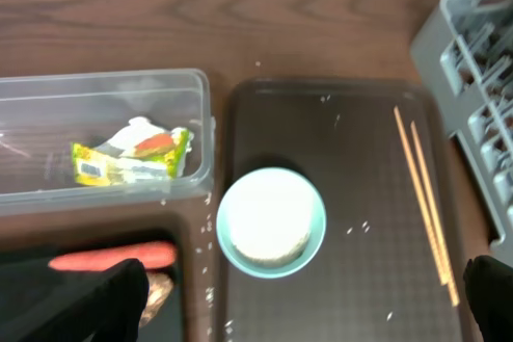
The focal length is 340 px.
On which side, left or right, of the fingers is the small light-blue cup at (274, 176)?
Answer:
left
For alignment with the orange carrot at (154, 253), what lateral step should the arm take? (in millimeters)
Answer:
left 169
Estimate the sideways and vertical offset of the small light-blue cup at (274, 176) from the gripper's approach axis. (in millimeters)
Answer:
left 39 and down 126
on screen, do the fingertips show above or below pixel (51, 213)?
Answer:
below
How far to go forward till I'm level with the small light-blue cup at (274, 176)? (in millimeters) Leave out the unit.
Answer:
278
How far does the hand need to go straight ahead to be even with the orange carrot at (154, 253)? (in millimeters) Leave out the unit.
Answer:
213
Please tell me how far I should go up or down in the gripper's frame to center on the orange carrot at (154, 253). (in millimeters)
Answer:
down 187
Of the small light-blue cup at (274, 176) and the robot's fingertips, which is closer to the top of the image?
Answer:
the small light-blue cup at (274, 176)
